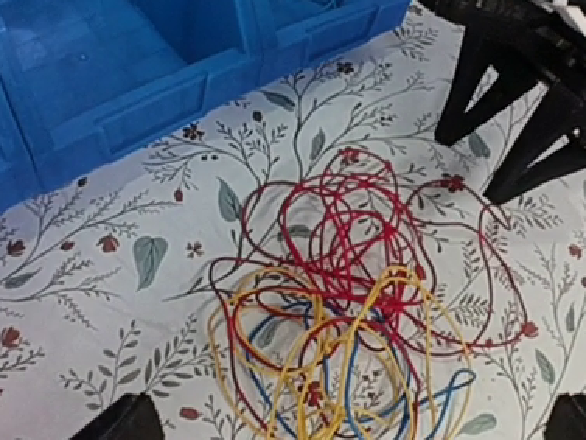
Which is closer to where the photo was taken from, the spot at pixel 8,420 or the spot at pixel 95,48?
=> the spot at pixel 8,420
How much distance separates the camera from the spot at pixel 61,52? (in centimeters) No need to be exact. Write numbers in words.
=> thirty-six centimetres
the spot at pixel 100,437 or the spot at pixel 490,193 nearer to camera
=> the spot at pixel 100,437
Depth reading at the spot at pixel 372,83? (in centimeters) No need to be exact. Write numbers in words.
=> forty centimetres
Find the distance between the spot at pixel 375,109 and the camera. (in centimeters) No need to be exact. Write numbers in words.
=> thirty-nine centimetres
